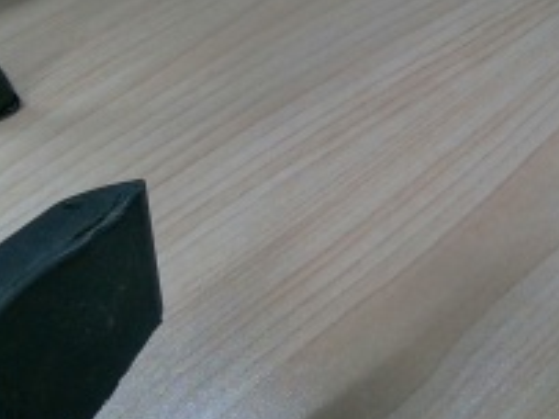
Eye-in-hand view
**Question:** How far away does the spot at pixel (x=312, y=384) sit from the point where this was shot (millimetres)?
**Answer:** About 137 millimetres.

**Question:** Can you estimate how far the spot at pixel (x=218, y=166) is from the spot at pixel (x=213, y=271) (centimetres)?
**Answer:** About 3.7 centimetres apart.

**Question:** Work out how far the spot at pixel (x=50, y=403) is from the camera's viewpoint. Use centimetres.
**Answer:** Maybe 7.4 centimetres.

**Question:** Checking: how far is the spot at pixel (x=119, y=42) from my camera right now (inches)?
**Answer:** Maybe 9.3 inches.

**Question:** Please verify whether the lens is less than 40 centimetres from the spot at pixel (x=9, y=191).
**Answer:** yes

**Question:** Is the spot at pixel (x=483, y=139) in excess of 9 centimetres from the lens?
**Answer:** yes

